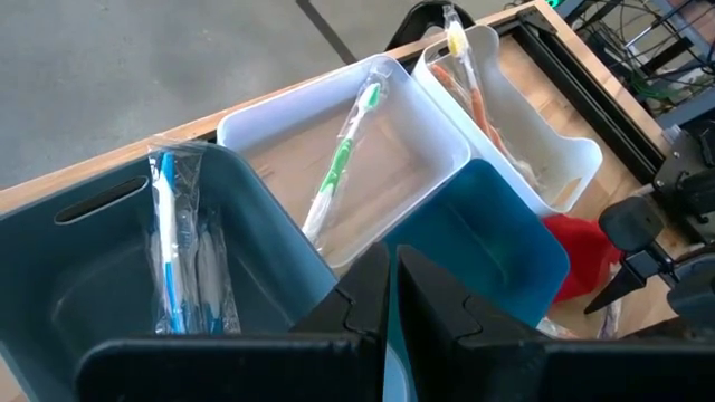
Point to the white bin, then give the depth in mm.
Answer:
[369, 158], 352 mm

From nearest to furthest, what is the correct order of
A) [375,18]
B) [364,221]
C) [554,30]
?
1. [364,221]
2. [554,30]
3. [375,18]

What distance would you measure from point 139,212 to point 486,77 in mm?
365

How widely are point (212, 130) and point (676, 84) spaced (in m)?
2.810

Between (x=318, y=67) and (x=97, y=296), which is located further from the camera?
(x=318, y=67)

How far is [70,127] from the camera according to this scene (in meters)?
1.077

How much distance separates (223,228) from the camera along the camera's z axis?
0.257m

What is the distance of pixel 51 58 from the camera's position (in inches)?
44.68

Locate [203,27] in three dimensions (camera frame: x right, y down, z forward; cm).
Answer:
(-61.7, -69.9, 141.9)

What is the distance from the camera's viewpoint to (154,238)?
230 millimetres

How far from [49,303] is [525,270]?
14.25 inches

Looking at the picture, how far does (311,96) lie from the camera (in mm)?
292

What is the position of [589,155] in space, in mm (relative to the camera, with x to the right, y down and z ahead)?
(240, -50, 375)

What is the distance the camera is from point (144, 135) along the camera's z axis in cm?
116.0

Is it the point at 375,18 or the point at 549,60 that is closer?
the point at 549,60

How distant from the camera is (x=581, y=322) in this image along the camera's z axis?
0.377 m

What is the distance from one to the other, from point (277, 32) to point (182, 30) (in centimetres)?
38.2

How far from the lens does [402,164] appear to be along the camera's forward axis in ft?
1.203
